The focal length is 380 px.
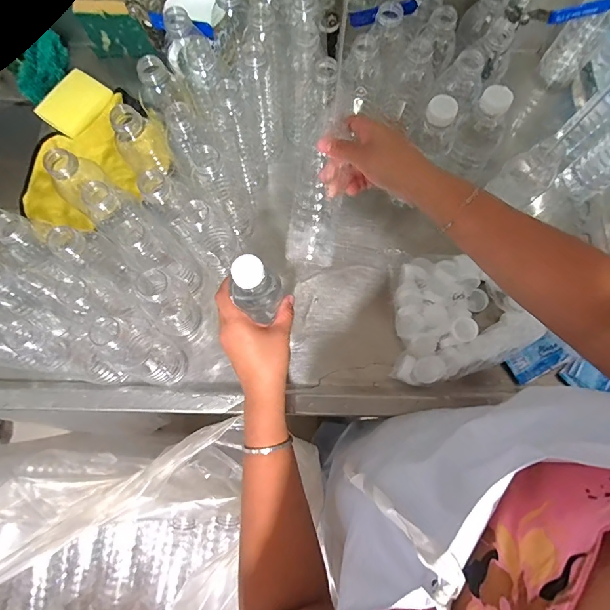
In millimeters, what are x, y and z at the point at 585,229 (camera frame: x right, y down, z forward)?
(410, -110, 557)

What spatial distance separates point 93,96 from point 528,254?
656mm

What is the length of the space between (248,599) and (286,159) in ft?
1.81

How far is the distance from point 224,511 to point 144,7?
67.2 centimetres

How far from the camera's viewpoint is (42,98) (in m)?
0.60

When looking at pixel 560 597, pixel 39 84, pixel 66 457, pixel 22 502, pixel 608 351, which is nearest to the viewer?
pixel 560 597

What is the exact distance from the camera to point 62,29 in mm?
634

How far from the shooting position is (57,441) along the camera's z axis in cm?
86.3

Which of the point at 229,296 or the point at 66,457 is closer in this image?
the point at 229,296

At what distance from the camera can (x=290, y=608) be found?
324 mm

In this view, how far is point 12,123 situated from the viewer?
2.684 feet

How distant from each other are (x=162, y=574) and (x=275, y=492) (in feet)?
1.03

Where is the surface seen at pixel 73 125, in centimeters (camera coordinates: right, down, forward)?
(-36.1, -28.0, 59.4)

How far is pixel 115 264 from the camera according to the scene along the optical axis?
469 mm

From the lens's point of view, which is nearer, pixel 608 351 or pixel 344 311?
pixel 608 351

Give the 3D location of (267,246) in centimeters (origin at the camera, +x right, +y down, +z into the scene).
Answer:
(-5.3, -8.4, 54.7)

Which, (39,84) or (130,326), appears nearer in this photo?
(130,326)

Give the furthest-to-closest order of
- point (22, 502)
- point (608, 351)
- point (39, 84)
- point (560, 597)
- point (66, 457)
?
point (39, 84), point (66, 457), point (22, 502), point (608, 351), point (560, 597)

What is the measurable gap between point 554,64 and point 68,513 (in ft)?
3.01

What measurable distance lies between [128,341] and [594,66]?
84.6 centimetres

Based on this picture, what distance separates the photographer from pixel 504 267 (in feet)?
1.20

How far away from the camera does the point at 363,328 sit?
1.721 ft

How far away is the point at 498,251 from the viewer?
0.36 meters
